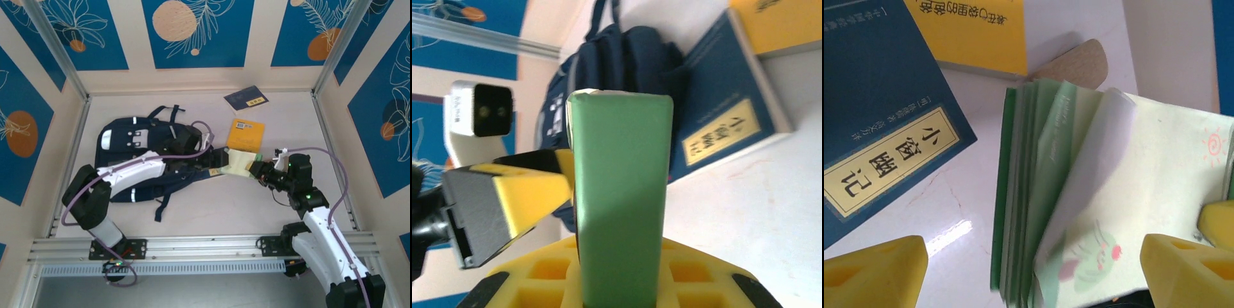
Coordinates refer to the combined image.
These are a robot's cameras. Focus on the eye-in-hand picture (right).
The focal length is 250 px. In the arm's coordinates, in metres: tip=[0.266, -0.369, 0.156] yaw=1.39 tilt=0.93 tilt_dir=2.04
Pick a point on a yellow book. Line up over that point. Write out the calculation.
Yellow book: at (978, 32)
Where the gripper would land: (1033, 247)
Gap right in the picture ≈ 0.056 m (measured in the arm's xy plane; from this camera angle, the point appears left of the landing spot)
Gap up in the picture ≈ 0.151 m
Picture right, in the arm's axes = (cos(yaw), sin(yaw)) = (cos(1.39), sin(1.39)) = (0.180, 0.984)
Picture up, in the arm's axes = (-sin(yaw), cos(yaw)) = (-0.984, 0.180)
Move = gap right × picture right + gap up × picture up = 0.056 × (0.180, 0.984) + 0.151 × (-0.984, 0.180) = (-0.139, 0.082) m
New position = tip + move = (0.266, -0.369) + (-0.139, 0.082) = (0.127, -0.287) m
Length of the move = √((-0.139)² + 0.082²) = 0.161 m
Lined up before the move (within 0.02 m)? 0.161 ≥ 0.02, so no
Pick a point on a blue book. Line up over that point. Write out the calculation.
Blue book: at (881, 128)
Where the gripper would land: (1033, 247)
Gap right in the picture ≈ -0.019 m
Gap up in the picture ≈ 0.056 m
Picture right, in the arm's axes = (cos(yaw), sin(yaw)) = (cos(1.39), sin(1.39)) = (0.180, 0.984)
Picture up, in the arm's axes = (-sin(yaw), cos(yaw)) = (-0.984, 0.180)
Move = gap right × picture right + gap up × picture up = -0.019 × (0.180, 0.984) + 0.056 × (-0.984, 0.180) = (-0.059, -0.009) m
New position = tip + move = (0.266, -0.369) + (-0.059, -0.009) = (0.207, -0.378) m
Length of the move = √((-0.059)² + (-0.009)²) = 0.060 m
Lined up before the move (within 0.02 m)? 0.060 ≥ 0.02, so no
